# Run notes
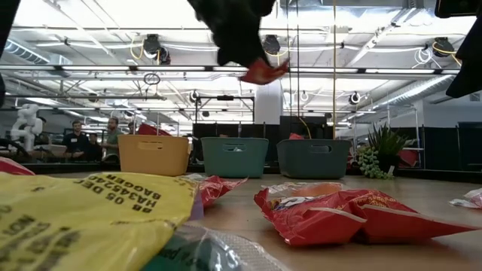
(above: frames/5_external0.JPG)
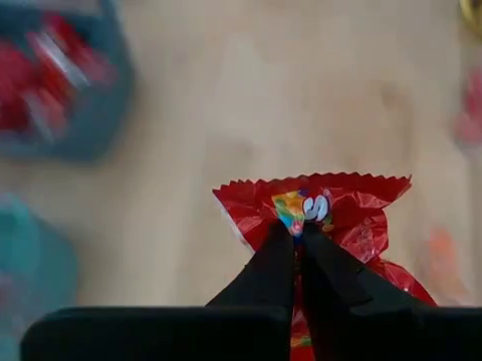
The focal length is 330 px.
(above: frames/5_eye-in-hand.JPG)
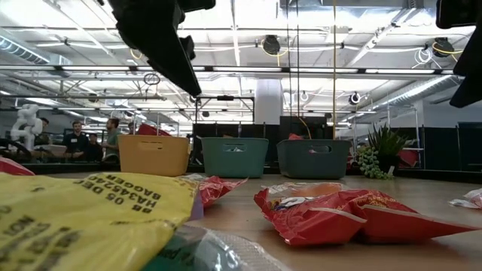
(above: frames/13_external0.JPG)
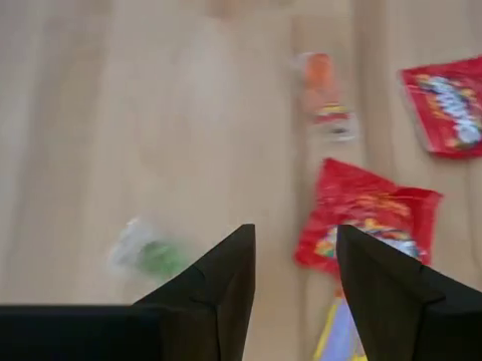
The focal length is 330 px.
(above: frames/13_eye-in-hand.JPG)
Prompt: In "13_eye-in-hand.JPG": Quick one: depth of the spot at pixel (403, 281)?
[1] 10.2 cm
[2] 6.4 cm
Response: 2

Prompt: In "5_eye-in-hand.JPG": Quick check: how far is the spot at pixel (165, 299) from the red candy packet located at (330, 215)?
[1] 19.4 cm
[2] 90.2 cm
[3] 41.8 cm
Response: 1

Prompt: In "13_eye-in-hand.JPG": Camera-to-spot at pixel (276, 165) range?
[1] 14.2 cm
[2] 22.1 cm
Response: 2

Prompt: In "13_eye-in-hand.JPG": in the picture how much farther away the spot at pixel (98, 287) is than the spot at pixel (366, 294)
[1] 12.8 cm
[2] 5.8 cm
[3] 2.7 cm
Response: 1

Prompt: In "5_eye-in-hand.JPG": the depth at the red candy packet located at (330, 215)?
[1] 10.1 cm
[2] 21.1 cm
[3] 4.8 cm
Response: 1

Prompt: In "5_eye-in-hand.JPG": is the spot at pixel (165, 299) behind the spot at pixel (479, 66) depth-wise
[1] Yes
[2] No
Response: 2

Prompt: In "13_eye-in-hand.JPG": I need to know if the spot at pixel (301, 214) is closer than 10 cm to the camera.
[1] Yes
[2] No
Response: 2

